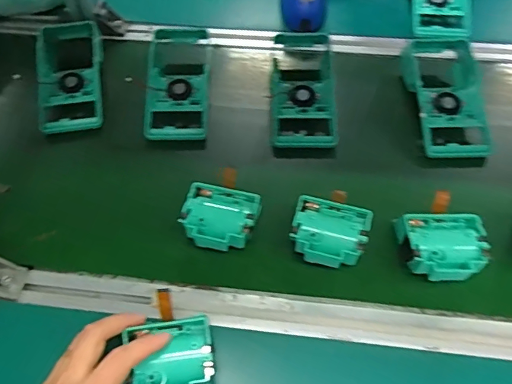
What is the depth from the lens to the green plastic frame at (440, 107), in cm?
61.7
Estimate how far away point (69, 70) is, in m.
0.635
